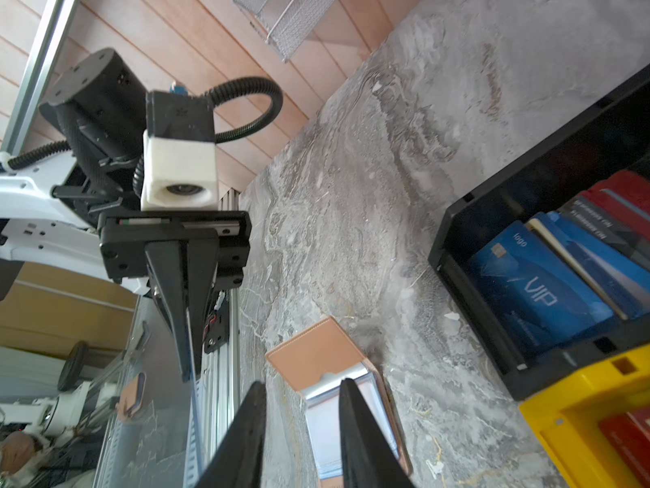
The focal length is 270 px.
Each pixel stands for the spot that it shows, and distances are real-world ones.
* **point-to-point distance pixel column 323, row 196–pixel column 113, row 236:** 34.1 centimetres.
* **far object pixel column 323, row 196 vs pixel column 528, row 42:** Pixel column 323, row 196.
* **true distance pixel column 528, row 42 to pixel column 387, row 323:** 33.9 centimetres.
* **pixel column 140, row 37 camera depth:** 48.0 centimetres.
